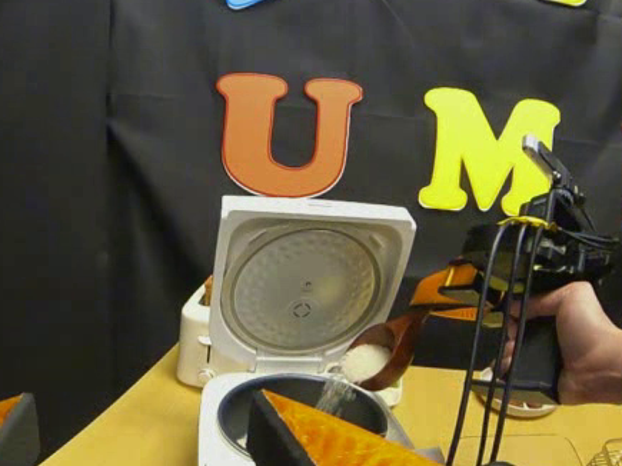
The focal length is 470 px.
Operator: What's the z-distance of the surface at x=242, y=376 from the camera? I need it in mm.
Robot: 556 mm
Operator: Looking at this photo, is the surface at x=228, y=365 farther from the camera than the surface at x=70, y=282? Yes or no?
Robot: no
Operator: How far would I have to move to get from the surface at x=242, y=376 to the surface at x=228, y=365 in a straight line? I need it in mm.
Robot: 31 mm
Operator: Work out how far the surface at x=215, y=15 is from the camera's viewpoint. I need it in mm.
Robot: 899 mm
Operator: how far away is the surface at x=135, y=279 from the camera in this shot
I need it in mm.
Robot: 993 mm
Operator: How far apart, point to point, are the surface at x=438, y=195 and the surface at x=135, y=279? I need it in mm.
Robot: 716 mm
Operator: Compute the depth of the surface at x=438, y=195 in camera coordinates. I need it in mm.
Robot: 969 mm
